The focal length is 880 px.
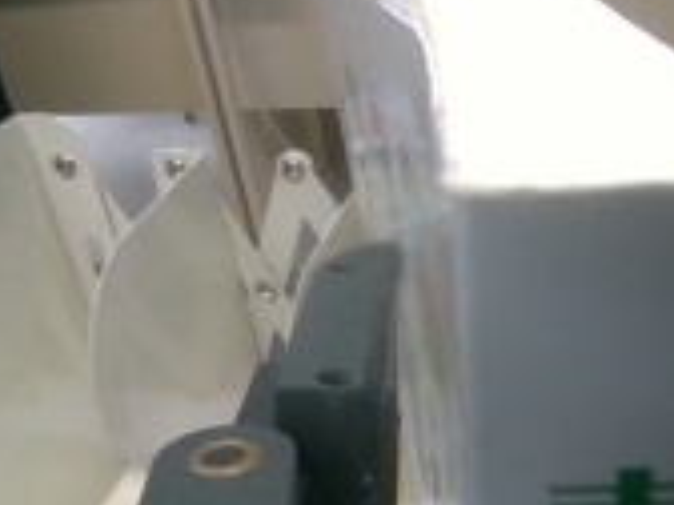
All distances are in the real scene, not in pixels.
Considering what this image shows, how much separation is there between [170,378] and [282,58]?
1366 mm

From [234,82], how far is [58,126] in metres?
1.353

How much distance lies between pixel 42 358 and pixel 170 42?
136.1 centimetres

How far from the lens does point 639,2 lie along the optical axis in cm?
137.1

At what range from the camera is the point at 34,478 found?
1.170ft

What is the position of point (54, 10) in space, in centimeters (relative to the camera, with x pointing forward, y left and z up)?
(166.9, 51.6, 44.8)

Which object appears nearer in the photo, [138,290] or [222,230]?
[138,290]

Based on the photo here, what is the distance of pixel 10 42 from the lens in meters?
1.734

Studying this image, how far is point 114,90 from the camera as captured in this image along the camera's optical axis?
1737mm

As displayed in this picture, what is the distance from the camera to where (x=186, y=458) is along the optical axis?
0.236 feet

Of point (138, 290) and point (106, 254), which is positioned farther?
point (106, 254)

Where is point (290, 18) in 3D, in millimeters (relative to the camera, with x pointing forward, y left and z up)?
(1560, 77, 415)

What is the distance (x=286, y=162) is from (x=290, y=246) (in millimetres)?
36

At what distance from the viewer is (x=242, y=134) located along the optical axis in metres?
1.716

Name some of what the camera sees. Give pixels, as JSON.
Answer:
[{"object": "thick white book", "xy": [595, 278]}]

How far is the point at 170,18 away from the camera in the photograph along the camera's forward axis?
5.300 feet

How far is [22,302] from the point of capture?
0.351 metres
